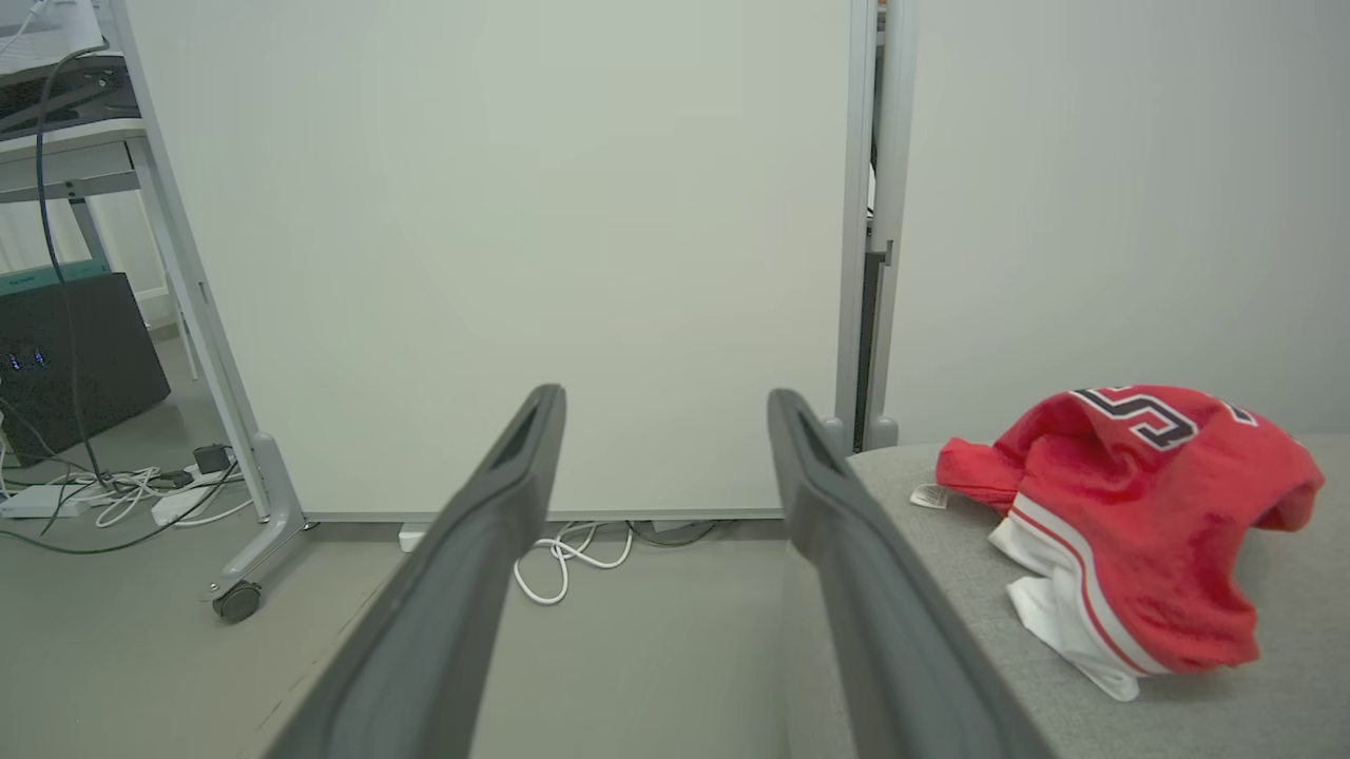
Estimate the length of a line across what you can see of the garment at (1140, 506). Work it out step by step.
Actual size ≈ 15.2 cm
Edges: (1090, 389), (1211, 668)
Apparent size = √((1211 − 1090)² + (668 − 389)²) = 304 px
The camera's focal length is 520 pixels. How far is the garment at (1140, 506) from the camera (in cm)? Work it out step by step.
Depth = focal length × actual size ÷ apparent size = 520 × 15.2 ÷ 304 = 26.0 cm
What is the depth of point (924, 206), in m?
0.666
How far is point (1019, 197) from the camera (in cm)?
65.0
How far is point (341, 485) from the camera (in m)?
0.916
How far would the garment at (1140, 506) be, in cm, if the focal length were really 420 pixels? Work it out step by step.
Depth = focal length × actual size ÷ apparent size = 420 × 15.2 ÷ 304 = 21.0 cm
